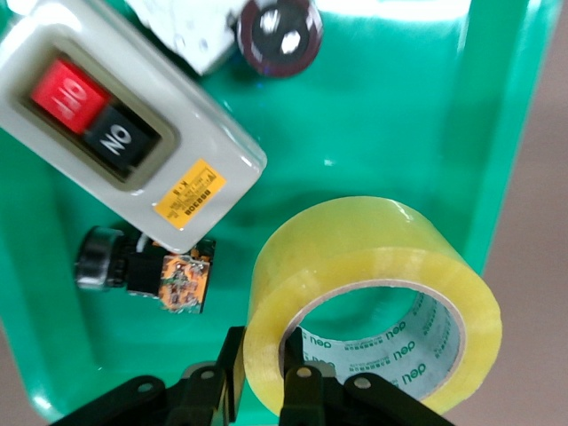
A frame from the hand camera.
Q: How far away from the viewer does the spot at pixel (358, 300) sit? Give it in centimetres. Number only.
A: 22.8
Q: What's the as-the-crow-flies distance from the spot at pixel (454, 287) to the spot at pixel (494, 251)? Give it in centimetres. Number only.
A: 12.5
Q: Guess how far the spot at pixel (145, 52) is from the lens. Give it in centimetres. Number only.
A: 12.3
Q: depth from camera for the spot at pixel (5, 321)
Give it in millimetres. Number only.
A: 181
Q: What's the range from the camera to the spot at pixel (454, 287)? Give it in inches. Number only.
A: 5.0
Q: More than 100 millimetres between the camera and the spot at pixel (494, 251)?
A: Yes
